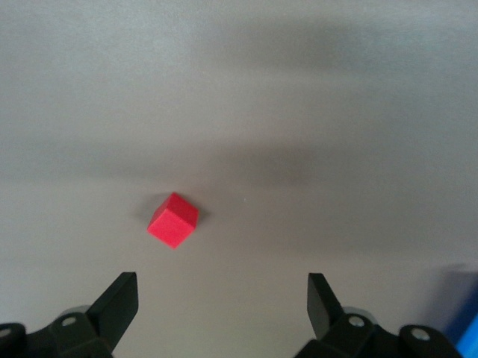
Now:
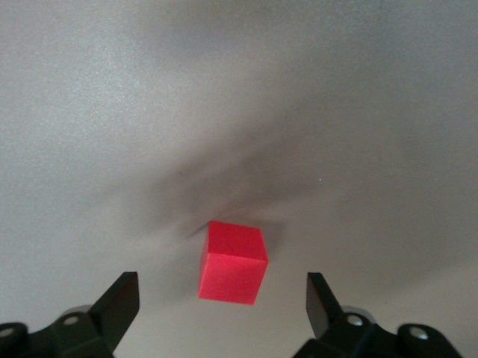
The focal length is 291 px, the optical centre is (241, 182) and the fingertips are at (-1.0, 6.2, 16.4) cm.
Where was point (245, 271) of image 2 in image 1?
[179, 229]
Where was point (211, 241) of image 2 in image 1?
[170, 203]
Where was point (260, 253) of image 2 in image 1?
[192, 223]
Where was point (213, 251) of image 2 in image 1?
[169, 210]
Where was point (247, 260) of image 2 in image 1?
[184, 223]
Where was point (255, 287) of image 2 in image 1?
[180, 240]
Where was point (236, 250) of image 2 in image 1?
[181, 215]
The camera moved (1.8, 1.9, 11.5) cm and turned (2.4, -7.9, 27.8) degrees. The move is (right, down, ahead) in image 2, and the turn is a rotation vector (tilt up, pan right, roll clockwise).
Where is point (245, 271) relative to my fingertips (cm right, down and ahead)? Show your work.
Same point in image 1: (179, 229)
Lens distortion: too large to triangulate
Depth ~ 16.6 cm
Right of the camera = (x - centre x) * depth / focal length = (245 - 241) * 16.6 / 291 = 0.2 cm
Down from the camera = (y - centre y) * depth / focal length = (271 - 182) * 16.6 / 291 = 5.1 cm
From the fingertips = (right, down, depth) - fingertips = (0.2, 5.1, 16.6) - (-1.0, 6.2, 16.4) = (1.2, -1.1, 0.2) cm
Would closing now pinch that exact spot? maybe
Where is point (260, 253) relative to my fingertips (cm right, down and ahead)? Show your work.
Same point in image 1: (192, 223)
Lens distortion: too large to triangulate
Depth ~ 17.0 cm
Right of the camera = (x - centre x) * depth / focal length = (260 - 241) * 17.0 / 291 = 1.1 cm
Down from the camera = (y - centre y) * depth / focal length = (253 - 182) * 17.0 / 291 = 4.1 cm
From the fingertips = (right, down, depth) - fingertips = (1.1, 4.1, 17.0) - (-1.0, 6.2, 16.4) = (2.1, -2.1, 0.6) cm
Would closing now pinch that exact spot? no
